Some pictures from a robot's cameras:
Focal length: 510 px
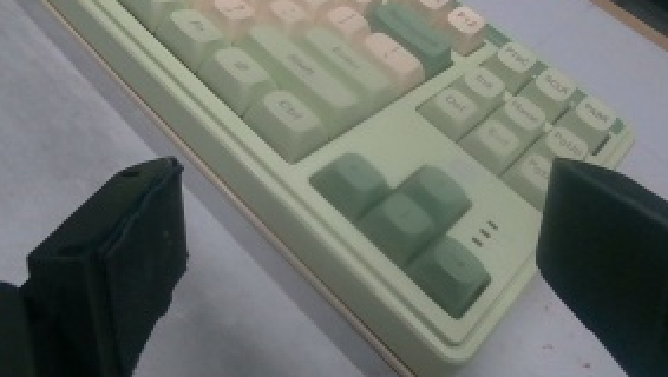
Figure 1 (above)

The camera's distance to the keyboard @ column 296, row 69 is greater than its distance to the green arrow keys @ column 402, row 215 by 1 in.
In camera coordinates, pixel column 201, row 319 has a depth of 5 in.
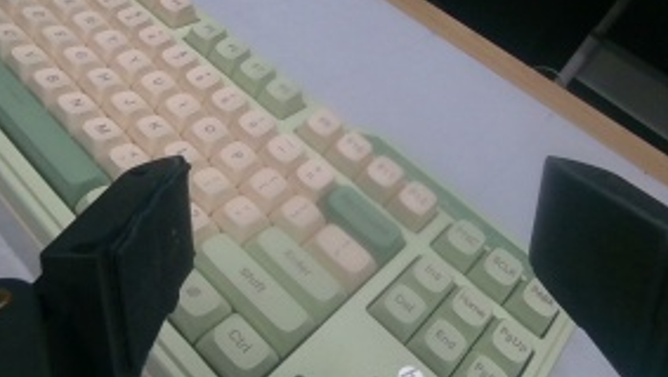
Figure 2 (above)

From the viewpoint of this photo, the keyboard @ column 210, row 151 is 9 in away.
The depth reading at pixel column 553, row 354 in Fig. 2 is 8 in.
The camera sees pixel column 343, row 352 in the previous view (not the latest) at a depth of 6 in.
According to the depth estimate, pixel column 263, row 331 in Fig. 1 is 6 in from the camera.
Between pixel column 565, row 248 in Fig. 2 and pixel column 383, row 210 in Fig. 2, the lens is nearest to pixel column 565, row 248 in Fig. 2.
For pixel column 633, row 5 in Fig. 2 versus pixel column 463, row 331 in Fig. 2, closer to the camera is pixel column 463, row 331 in Fig. 2.
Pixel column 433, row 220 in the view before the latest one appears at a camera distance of 6 in.
